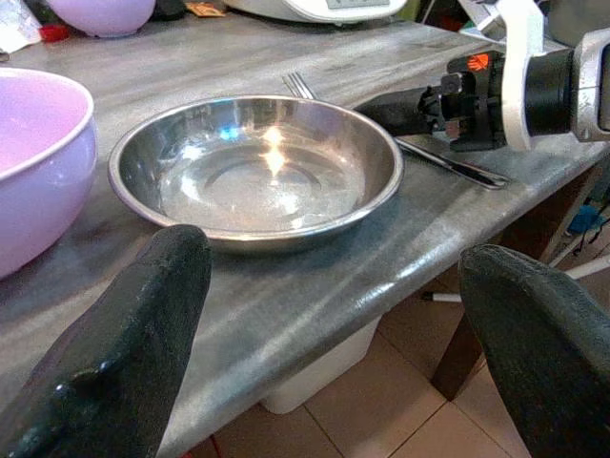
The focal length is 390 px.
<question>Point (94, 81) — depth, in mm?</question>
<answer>377 mm</answer>
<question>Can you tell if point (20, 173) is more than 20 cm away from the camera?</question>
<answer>Nope</answer>
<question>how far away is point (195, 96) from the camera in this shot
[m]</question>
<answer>0.356 m</answer>
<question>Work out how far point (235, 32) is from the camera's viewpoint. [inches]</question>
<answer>20.6 in</answer>
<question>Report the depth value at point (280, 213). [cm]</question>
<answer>22.4 cm</answer>
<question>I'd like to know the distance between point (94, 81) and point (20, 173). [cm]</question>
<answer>29.3 cm</answer>
